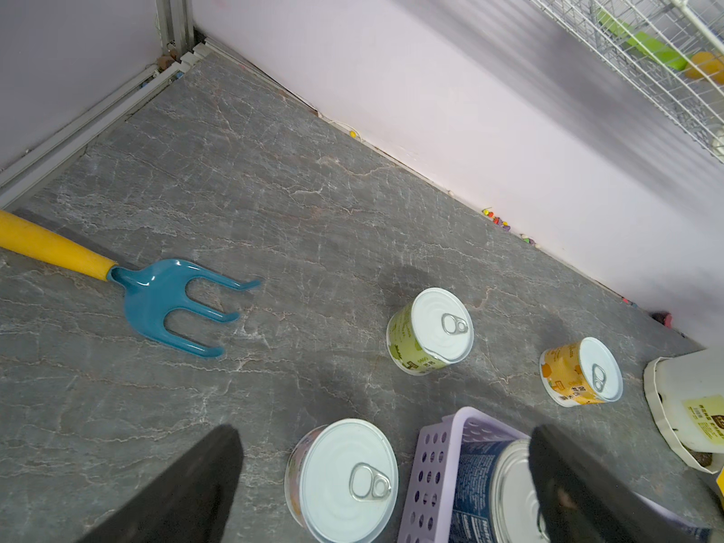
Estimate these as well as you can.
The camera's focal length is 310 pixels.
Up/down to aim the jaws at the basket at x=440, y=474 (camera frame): down
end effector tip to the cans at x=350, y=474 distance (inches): 6.3
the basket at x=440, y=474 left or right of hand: right
